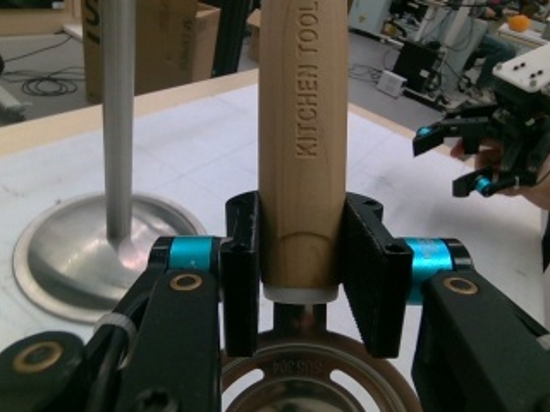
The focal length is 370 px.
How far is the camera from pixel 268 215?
95 mm

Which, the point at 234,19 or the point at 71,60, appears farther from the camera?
the point at 71,60

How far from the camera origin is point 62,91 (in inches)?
72.78

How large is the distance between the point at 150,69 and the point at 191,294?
5.948 feet

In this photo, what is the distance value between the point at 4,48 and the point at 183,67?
1.262 metres

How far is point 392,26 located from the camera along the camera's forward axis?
491.0cm

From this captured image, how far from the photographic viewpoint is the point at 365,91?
10.293ft

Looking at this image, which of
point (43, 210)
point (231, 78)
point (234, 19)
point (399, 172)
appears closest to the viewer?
point (43, 210)

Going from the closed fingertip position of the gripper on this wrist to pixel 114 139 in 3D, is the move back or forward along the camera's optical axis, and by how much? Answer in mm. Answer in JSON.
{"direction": "forward", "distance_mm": 124}

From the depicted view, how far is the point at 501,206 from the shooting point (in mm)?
539

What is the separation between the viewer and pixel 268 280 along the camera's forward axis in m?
0.096

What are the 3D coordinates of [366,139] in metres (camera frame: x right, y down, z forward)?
(0.149, -0.107, 0.609)

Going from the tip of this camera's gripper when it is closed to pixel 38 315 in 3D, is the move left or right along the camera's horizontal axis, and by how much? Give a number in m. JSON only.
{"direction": "left", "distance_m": 0.161}

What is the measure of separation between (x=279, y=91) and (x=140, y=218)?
265mm

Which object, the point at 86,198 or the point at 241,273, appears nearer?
the point at 241,273

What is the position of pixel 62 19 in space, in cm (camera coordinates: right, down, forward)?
(-146.3, -128.6, 251.1)

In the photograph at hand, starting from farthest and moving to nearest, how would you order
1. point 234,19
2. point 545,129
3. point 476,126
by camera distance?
point 234,19
point 476,126
point 545,129

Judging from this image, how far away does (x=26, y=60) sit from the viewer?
79.92 inches

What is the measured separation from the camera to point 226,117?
1.797 ft

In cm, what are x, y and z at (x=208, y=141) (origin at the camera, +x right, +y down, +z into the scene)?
(-8.5, -8.3, 47.9)

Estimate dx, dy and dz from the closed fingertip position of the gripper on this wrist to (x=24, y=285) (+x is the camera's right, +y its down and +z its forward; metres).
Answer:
(-0.178, 0.047, 0.135)

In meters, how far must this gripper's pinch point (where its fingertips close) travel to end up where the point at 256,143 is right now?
0.405

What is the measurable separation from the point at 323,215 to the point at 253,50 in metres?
3.258

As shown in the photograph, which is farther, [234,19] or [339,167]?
[234,19]

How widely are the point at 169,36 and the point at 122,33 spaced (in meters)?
1.551

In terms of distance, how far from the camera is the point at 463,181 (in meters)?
0.378
